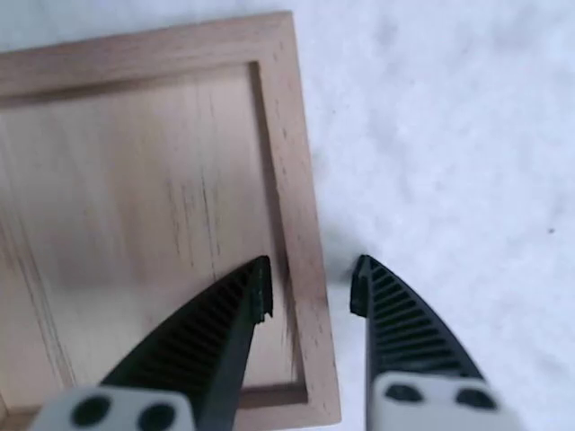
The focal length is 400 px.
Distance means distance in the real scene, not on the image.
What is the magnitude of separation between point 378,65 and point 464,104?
0.03 m

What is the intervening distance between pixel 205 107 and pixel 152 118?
1.5 cm

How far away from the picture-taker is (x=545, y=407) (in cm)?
14.0

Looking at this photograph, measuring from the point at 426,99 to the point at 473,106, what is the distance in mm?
13

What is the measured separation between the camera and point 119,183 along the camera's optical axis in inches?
4.62

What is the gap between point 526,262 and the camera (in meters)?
0.12

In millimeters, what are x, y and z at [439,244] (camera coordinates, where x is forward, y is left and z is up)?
(124, -44, -9)

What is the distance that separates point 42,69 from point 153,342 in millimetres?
74

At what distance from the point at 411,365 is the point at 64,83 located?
0.11 metres

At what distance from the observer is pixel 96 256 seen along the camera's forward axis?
0.12 metres

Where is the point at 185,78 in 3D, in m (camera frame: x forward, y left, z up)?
(0.108, 0.029, 0.036)

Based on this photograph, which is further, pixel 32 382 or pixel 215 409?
pixel 32 382

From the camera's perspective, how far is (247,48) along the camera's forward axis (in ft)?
0.33

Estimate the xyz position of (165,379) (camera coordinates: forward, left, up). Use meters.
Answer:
(0.082, 0.026, -0.033)

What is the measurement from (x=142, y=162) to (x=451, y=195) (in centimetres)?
9.0

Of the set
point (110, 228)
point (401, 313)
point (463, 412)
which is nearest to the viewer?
point (463, 412)

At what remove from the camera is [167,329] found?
0.314 feet

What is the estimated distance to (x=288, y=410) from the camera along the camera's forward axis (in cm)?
13.6

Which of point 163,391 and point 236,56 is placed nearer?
point 163,391

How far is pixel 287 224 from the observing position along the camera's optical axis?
11.6 cm

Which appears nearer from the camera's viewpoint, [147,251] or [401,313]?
[401,313]

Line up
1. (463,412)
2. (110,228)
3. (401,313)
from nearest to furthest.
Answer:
(463,412)
(401,313)
(110,228)

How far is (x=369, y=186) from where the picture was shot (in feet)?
0.39
